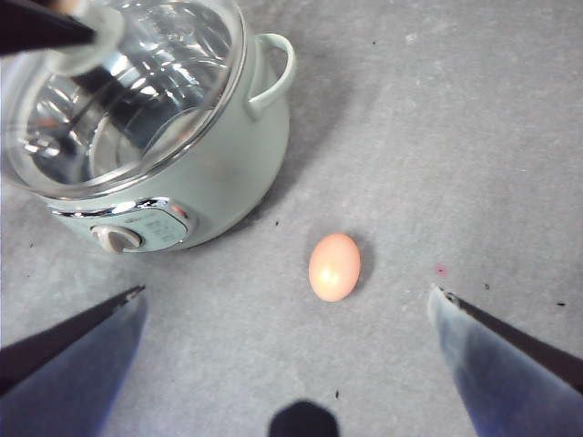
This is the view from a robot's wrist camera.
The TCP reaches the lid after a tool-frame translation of 20.4 cm left, 1.8 cm up and 32.6 cm forward.
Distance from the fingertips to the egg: 21.5 cm.
